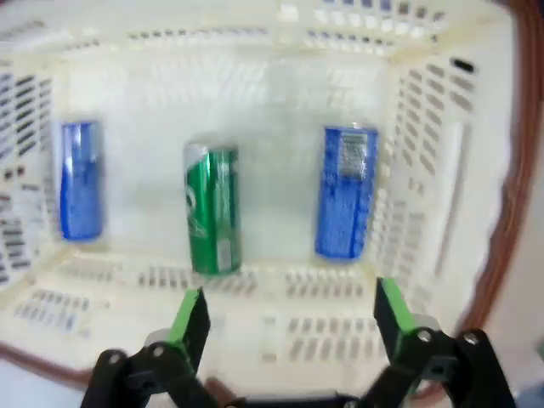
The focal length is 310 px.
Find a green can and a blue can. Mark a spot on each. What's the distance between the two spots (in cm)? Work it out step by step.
Green can: pixel (212, 193), depth ≈ 27.5 cm
Blue can: pixel (348, 176), depth ≈ 26.9 cm
Offset across the image ≈ 12.3 cm
Depth offset = 27.5 - 26.9 = 0.6 cm
Distance = sqrt(offset across the image^2 + depth offset^2) = sqrt(12.3^2 + 0.6^2) = 12.3 cm
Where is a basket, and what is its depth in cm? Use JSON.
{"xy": [253, 72], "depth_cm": 28.1}
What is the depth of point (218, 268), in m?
0.298
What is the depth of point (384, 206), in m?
0.295
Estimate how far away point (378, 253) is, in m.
0.301
